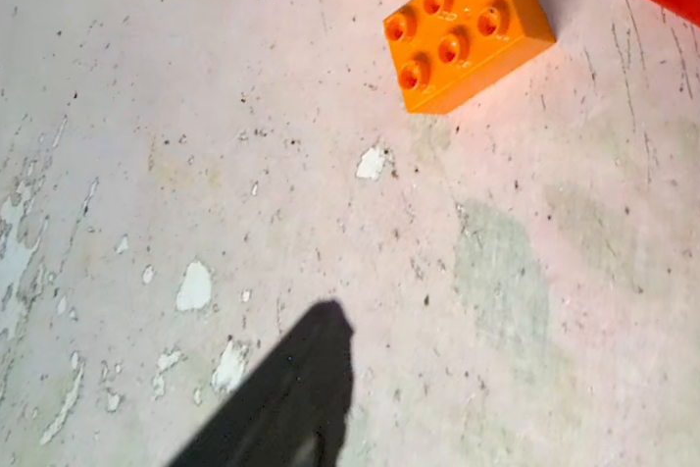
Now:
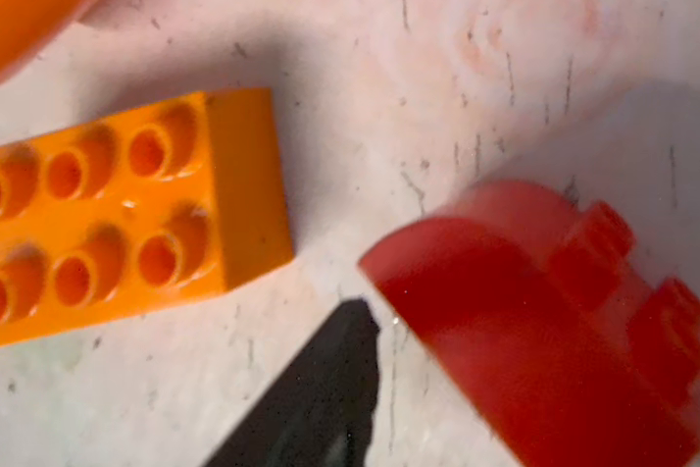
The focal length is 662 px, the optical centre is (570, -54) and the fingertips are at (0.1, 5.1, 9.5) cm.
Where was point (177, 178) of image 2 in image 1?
out of view
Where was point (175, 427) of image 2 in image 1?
[510, 159]
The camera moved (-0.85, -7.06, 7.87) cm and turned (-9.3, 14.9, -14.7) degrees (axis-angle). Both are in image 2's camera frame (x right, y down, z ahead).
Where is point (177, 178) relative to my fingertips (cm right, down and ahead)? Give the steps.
In image 1: out of view, so can't triangulate
Estimated depth ≈ 11.5 cm
Right of the camera ≈ -6.8 cm
Down from the camera ≈ 3.8 cm
Offset = (right, down, depth) - fingertips = (-6.8, 3.8, 11.5) - (0.1, 5.1, 9.5) = (-6.9, -1.3, 2.0) cm
If I closed now, would that point be between the fingertips? no
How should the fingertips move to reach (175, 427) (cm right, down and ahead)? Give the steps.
In image 1: (510, 159)
Lens distortion: small
Without the rotation = (510, 159) rotated by (9.3, -14.9, 14.7) degrees = (294, 11)
Disparity in y = 11 - 427 = -416 px
Pixels from centre = 11 - (-54) = 65 px
Depth = (focal length · move down - pixels from centre · move ahead) / disparity = (662 · (-7.06) - 65 · 7.87) / (-416) = (-4673.72 - 511.55) / (-416) = -5185.27 / (-416) = 12.5 cm
Right of the camera ≈ -7.5 cm
Down from the camera ≈ 8.5 cm
Offset = (right, down, depth) - fingertips = (-7.5, 8.5, 12.5) - (0.1, 5.1, 9.5) = (-7.6, 3.4, 3.0) cm
If I closed now, would that point be between the fingertips? no
